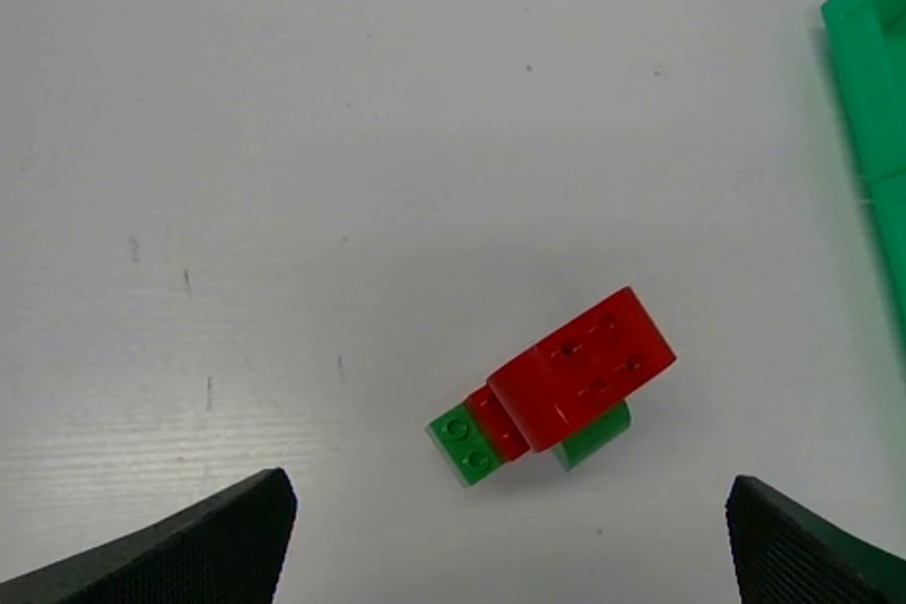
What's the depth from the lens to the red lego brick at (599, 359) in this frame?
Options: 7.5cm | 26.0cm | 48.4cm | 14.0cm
26.0cm
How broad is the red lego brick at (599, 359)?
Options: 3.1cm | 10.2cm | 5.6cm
3.1cm
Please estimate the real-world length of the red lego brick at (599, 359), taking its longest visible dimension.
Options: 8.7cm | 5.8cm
5.8cm
